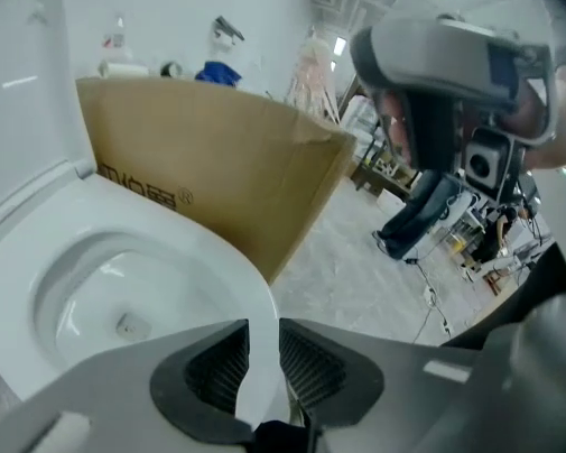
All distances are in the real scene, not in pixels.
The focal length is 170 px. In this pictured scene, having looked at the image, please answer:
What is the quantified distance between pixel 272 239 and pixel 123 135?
34.8 cm

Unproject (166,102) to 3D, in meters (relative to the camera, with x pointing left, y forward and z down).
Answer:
(0.169, 0.190, -0.194)

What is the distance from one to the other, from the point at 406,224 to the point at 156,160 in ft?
5.18

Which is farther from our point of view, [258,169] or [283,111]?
[258,169]

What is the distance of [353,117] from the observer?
9.109 feet

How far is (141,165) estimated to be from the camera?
0.25 meters

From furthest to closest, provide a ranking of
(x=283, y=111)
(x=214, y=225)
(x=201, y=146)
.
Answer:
1. (x=214, y=225)
2. (x=201, y=146)
3. (x=283, y=111)

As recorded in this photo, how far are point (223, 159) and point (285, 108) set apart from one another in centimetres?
11.1

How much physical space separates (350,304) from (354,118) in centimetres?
325.5

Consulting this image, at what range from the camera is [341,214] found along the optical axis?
1.43 meters

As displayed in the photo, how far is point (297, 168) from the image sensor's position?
22.3cm

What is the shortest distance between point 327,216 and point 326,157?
3.749 feet

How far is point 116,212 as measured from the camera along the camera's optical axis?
0.21 m

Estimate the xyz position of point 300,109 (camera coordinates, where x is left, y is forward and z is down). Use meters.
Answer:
(-0.025, 0.187, -0.143)

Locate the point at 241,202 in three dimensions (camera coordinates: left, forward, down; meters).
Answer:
(0.066, 0.264, -0.039)

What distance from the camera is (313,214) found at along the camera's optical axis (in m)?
0.27

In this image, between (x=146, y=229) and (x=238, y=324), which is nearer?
(x=238, y=324)

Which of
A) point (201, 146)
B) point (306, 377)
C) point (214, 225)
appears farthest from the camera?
point (214, 225)

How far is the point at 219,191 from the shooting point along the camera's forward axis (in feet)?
0.85

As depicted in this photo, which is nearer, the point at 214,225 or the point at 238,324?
the point at 238,324

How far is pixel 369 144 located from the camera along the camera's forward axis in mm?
2486

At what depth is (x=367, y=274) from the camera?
98.9cm

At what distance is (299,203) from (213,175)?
14.0cm
